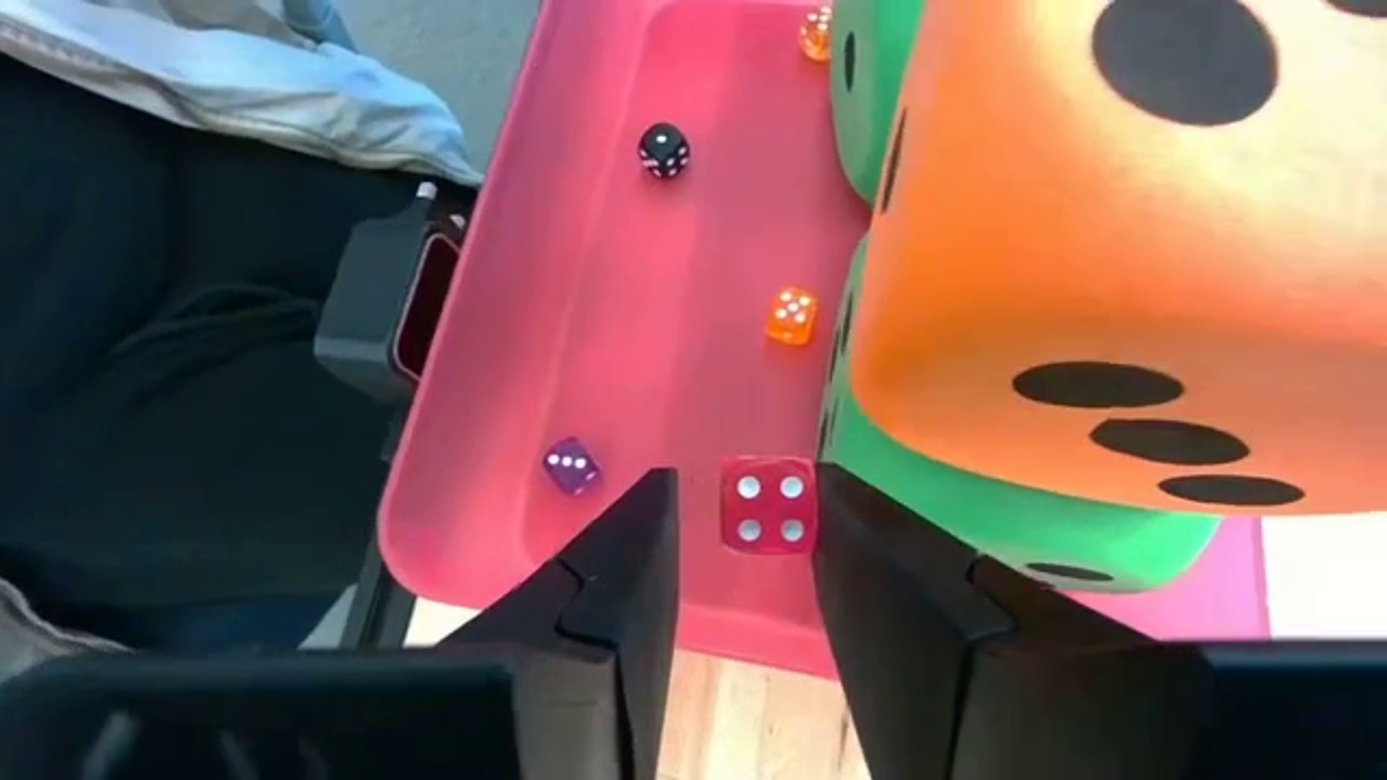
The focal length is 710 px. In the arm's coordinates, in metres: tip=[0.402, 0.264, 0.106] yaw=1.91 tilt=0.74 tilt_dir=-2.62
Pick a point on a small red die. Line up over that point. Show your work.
Small red die: at (763, 505)
Where the gripper would land: (757, 507)
Gap right in the image ~ 0.002 m
Gap up in the image ~ -0.001 m
Image right, in the arm's axes = (cos(yaw), sin(yaw)) = (cos(1.91), sin(1.91)) = (-0.333, 0.943)
Image up, in the arm's axes = (-sin(yaw), cos(yaw)) = (-0.943, -0.333)
Move = gap right * image right + gap up * image up = 0.002 * (-0.333, 0.943) + (-0.001) * (-0.943, -0.333) = (0.000, 0.002) m
Goal = tip + move = (0.402, 0.264) + (0.000, 0.002) = (0.402, 0.266) m
Distance to move = sqrt(0.000**2 + 0.002**2) = 0.002 m
Already lined up (within 0.02 m)? 0.002 < 0.02, so yes
